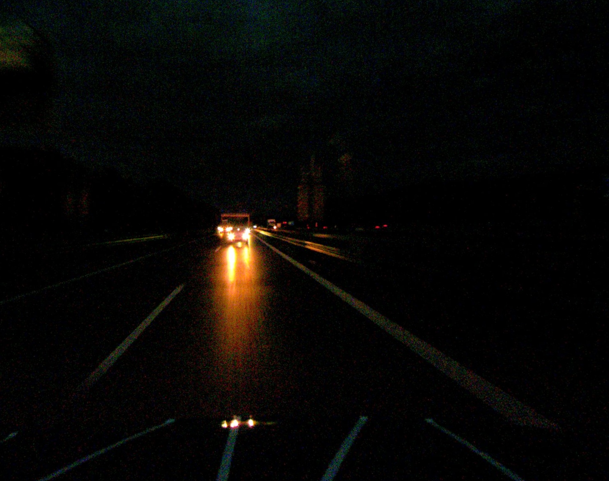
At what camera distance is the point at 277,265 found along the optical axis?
15.0 metres

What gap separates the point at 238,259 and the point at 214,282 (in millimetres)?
7066

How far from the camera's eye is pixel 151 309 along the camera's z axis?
23.5 feet

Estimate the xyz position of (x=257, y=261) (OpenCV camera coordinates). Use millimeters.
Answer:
(-2063, 949, 16681)

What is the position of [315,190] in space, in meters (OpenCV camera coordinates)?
(0.76, -3.32, 25.29)

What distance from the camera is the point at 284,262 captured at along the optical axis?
52.5 ft

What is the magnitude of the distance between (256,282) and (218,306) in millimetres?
3143

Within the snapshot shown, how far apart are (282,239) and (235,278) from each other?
636 inches

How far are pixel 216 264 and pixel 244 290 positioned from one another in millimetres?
6730

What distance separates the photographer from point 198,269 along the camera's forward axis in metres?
13.8

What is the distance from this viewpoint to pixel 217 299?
8.30 m

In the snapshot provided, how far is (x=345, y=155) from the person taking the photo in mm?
13995

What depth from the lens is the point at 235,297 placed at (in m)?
8.55

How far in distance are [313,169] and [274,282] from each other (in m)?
15.4

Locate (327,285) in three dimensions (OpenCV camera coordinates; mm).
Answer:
(581, 1197, 10168)

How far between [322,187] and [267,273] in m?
13.9

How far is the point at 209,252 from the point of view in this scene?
22.3 meters

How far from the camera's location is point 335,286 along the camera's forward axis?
33.2ft
